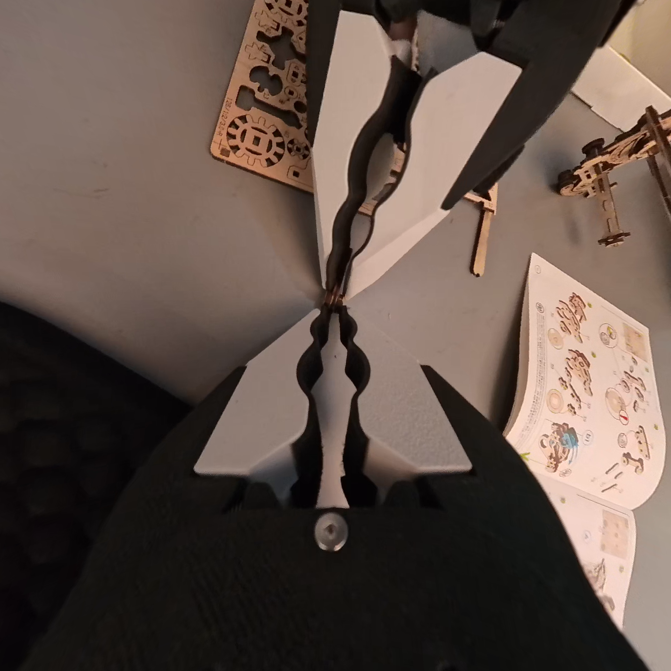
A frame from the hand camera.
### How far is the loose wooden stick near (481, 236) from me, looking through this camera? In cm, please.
19.6 centimeters, roughly.

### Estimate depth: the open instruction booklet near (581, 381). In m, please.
Roughly 0.193 meters.

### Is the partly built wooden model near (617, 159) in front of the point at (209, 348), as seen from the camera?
nope

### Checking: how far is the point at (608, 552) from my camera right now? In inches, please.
Depth: 7.7 inches.

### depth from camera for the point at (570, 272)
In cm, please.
About 22.5 centimeters from the camera.

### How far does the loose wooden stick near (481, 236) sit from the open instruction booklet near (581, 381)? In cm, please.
Around 12.1 centimeters.

